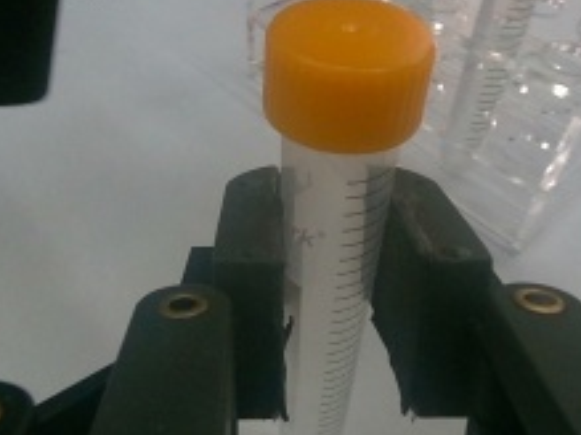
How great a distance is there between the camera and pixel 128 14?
318 mm

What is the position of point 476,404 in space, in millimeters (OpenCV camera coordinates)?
(26, 26, 81)

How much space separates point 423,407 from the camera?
0.279ft

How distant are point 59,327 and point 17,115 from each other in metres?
0.118

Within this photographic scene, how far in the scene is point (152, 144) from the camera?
0.249m

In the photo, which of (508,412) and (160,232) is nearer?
(508,412)

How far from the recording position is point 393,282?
0.085 meters

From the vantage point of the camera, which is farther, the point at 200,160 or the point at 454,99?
the point at 200,160

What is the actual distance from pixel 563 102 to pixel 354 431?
115 millimetres

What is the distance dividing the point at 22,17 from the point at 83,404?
0.160 feet

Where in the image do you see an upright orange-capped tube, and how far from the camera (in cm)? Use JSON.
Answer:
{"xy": [335, 234], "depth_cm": 7.5}

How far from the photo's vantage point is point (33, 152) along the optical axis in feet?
0.796

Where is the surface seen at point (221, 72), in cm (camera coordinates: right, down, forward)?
(-3.4, -7.1, 28.5)

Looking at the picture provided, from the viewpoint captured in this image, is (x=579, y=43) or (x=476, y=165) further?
(x=476, y=165)

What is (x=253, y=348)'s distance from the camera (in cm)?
7.8

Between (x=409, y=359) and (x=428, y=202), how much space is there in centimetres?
2.3

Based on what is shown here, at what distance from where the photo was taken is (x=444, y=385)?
0.271 ft

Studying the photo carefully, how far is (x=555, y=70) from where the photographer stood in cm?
17.4
